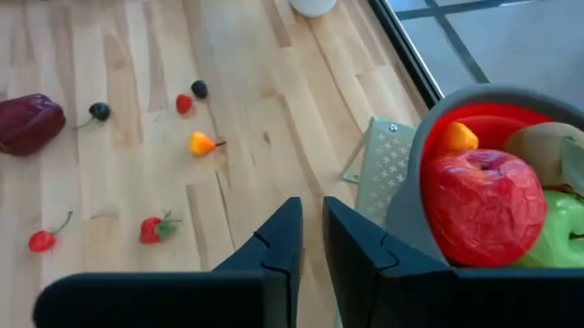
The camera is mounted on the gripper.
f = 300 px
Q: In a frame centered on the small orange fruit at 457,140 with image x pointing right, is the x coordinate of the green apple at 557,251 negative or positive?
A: Positive
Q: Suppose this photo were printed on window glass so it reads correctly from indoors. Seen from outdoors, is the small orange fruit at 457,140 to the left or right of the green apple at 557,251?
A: Right
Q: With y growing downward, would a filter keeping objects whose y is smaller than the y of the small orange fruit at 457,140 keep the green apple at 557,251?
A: No
